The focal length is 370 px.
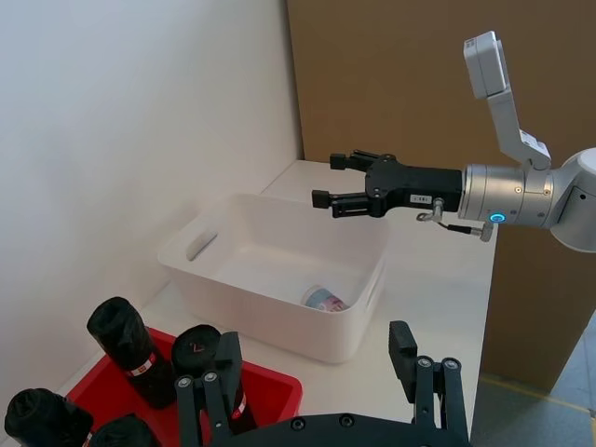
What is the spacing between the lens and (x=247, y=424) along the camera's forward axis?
0.38m

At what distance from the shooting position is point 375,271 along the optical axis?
0.44 metres

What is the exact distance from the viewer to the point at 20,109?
0.40 metres

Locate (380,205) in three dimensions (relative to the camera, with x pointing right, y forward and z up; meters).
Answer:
(0.081, 0.369, 0.013)

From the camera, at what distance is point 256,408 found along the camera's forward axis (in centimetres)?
42.0

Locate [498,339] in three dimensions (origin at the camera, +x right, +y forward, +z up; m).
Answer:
(0.555, 1.016, -0.337)

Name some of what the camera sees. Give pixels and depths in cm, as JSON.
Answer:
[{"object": "white box", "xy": [271, 326], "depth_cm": 46.5}]

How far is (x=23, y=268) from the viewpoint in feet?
1.39

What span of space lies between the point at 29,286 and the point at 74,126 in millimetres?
200

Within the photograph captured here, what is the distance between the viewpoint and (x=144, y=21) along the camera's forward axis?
0.51 m

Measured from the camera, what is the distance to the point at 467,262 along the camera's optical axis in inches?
23.33

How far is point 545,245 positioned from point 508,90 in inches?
25.70

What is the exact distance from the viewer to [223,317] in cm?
51.3

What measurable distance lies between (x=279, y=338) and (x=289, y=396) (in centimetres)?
9.5

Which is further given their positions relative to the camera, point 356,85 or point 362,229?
point 356,85

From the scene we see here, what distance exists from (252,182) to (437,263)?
429 millimetres

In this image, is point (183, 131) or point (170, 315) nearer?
point (170, 315)

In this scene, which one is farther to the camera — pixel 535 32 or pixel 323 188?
pixel 323 188
